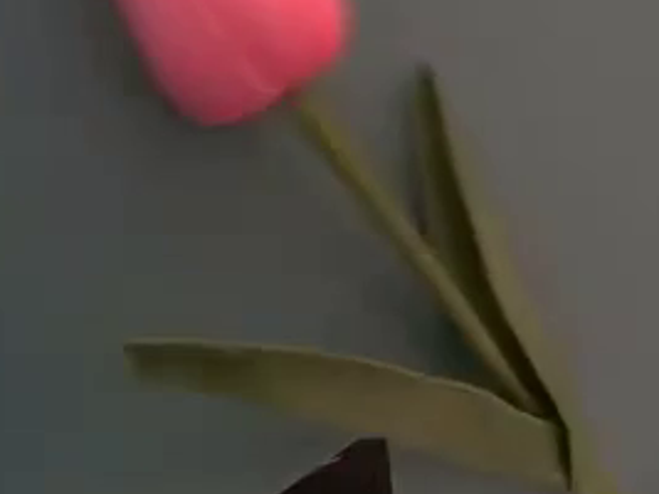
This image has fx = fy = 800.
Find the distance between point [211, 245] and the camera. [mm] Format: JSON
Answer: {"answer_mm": 144}
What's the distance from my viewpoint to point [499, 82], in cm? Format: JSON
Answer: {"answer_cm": 16.2}
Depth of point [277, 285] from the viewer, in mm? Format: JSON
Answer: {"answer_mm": 148}
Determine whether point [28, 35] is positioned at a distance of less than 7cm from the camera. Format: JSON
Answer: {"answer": false}
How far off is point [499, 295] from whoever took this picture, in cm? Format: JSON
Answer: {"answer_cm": 14.8}
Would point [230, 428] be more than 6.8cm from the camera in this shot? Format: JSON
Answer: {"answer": true}
